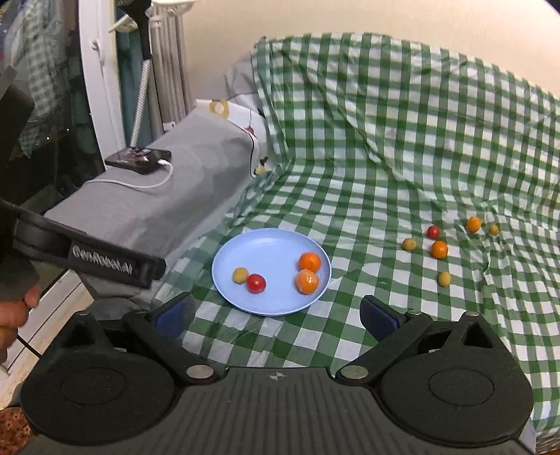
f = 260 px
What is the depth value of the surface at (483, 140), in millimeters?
Estimated at 542 mm.
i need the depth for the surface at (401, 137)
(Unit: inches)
About 25.2 in from the camera.
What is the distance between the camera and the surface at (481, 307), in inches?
14.1 in from the camera.
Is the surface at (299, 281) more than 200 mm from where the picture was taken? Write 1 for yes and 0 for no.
1
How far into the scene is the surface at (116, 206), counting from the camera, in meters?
0.361 m or so.
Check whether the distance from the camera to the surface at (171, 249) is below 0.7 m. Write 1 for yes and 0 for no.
1
